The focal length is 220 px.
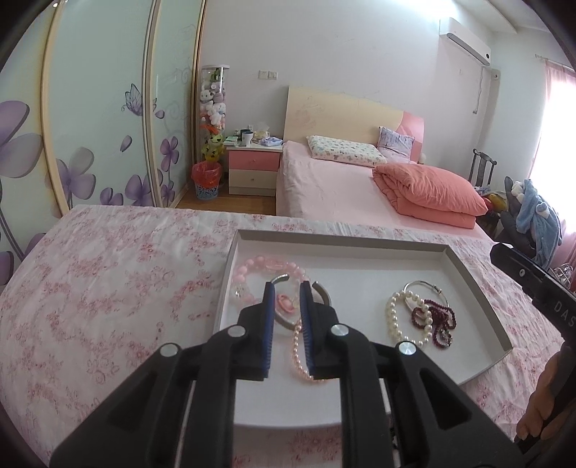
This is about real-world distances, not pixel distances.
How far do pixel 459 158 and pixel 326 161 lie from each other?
2.077 meters

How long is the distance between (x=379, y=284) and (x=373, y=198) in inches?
41.94

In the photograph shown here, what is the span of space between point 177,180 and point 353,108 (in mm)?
1730

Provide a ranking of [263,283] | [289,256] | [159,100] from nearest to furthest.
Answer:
[263,283] < [289,256] < [159,100]

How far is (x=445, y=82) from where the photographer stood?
5.144ft

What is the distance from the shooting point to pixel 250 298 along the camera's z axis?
0.209 meters

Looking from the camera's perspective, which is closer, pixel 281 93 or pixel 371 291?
pixel 371 291

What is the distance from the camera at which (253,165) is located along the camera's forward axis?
1.790 meters

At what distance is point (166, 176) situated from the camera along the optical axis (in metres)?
1.459

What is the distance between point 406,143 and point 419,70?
0.919 metres

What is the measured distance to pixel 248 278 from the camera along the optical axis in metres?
0.236

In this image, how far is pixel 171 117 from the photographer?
1.345 metres

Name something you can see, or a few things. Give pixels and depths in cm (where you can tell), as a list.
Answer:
- small pink charm [286,301]: 20.7 cm
- white tray [467,312]: 21.6 cm
- pale pink pearl strand [298,356]
- silver bangle [320,292]
- pink bead bracelet [251,268]

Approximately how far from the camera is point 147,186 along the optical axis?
1230 mm

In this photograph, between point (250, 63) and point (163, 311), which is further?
point (250, 63)

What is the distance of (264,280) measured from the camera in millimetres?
237

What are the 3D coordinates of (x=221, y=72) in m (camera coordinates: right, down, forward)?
(-0.555, -1.376, 1.440)

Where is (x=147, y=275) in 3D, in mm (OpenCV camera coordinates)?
(-163, 48, 218)
